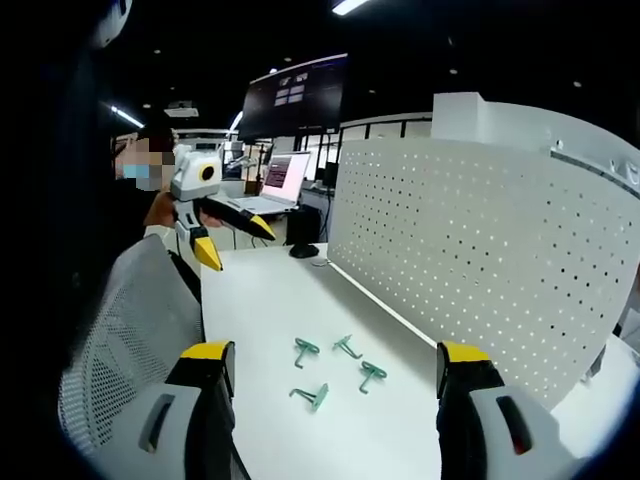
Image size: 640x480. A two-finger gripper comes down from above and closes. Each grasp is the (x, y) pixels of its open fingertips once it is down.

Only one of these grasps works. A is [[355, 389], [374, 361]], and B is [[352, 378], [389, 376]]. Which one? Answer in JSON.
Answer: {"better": "A", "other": "slips"}

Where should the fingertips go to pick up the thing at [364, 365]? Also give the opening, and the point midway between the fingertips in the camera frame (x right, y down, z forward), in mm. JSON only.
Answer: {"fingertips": [[353, 390], [385, 363]], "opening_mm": 79, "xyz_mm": [59, 198, 271]}

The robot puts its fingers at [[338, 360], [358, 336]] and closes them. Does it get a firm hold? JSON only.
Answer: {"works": false, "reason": "slips"}

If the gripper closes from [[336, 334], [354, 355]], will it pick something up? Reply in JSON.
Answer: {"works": true}

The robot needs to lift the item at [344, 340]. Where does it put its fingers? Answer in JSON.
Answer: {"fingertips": [[323, 345], [361, 343]]}

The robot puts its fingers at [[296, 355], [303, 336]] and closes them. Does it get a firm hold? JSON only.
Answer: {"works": true}

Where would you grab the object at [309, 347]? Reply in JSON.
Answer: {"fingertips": [[281, 341], [333, 354]]}

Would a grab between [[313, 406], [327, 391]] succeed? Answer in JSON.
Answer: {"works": false, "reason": "too_narrow"}

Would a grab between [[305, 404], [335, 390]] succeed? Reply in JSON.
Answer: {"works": false, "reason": "slips"}

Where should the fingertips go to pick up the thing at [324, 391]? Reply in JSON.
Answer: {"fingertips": [[309, 394], [331, 403]]}

